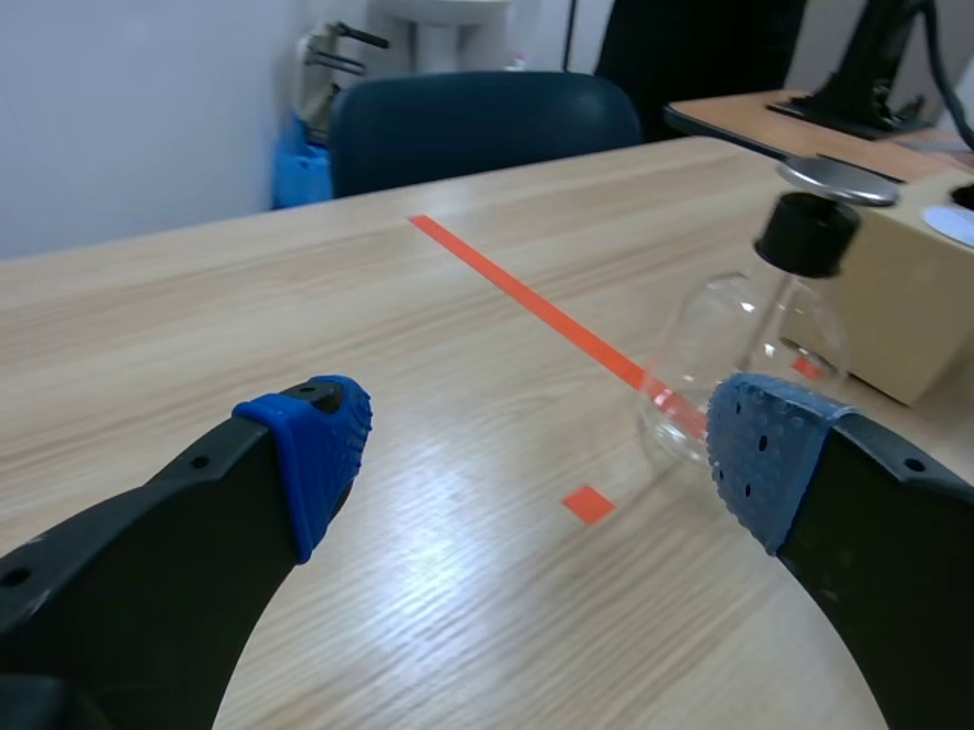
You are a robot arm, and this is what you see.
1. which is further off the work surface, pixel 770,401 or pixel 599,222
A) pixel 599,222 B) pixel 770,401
B
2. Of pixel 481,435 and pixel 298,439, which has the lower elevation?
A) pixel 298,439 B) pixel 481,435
B
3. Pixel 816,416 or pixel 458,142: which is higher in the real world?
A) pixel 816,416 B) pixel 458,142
A
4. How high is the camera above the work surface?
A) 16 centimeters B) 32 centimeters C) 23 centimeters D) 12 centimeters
C
